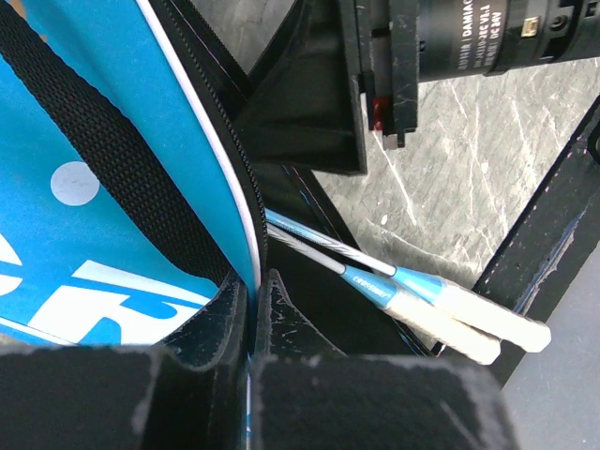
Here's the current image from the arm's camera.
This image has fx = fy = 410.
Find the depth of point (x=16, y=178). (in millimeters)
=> It's about 196mm away.
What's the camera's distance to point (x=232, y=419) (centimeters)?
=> 6.2cm.
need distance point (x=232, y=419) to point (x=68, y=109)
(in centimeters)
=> About 15.8cm apart.
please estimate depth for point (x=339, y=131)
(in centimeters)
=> Approximately 18.7cm.
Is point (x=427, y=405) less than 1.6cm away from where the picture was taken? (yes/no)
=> No.
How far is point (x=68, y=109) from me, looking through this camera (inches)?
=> The camera is 6.5in from point (x=68, y=109).
